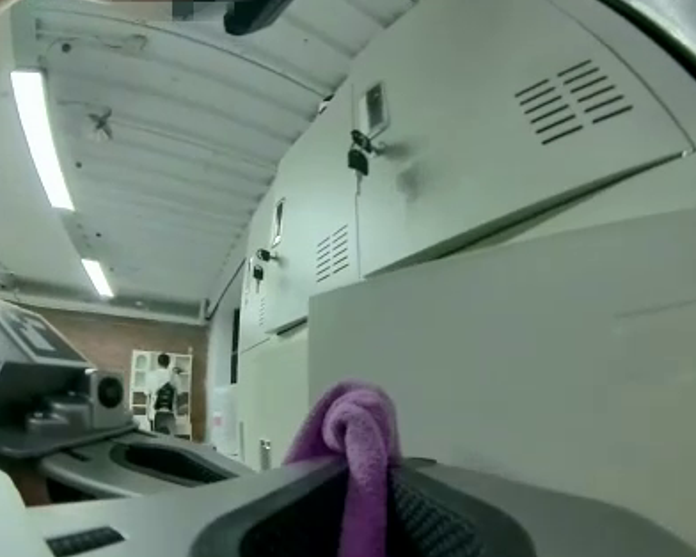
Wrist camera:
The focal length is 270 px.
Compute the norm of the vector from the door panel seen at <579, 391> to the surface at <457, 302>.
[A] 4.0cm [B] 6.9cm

[B] 6.9cm

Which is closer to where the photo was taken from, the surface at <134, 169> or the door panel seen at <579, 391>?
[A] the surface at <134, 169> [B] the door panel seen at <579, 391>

[B] the door panel seen at <579, 391>

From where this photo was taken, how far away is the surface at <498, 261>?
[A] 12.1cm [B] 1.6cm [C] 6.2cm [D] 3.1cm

[A] 12.1cm

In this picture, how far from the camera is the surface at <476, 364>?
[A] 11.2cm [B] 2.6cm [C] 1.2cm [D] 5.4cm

[A] 11.2cm

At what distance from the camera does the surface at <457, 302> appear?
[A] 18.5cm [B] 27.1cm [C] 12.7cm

[C] 12.7cm

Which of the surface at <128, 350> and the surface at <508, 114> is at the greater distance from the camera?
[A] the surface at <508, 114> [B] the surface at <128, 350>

[B] the surface at <128, 350>

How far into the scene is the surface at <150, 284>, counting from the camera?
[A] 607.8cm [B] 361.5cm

[B] 361.5cm

